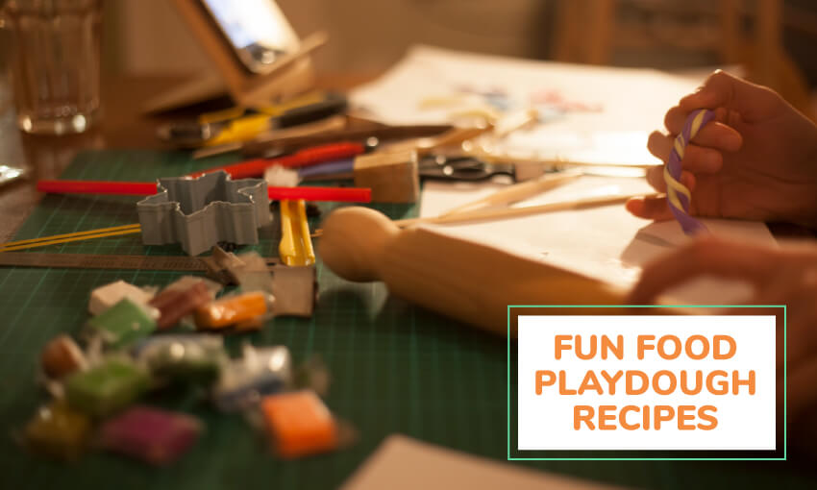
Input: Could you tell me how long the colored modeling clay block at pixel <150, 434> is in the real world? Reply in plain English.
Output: Lengthwise, the colored modeling clay block at pixel <150, 434> comes in at around 37 millimetres.
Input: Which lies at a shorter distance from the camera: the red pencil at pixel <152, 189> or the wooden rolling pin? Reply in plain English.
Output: In the depth comparison of the red pencil at pixel <152, 189> and the wooden rolling pin, the closer one is the wooden rolling pin.
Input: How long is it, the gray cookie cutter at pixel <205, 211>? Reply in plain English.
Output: The real-world length of the gray cookie cutter at pixel <205, 211> comes to approximately 65 millimetres.
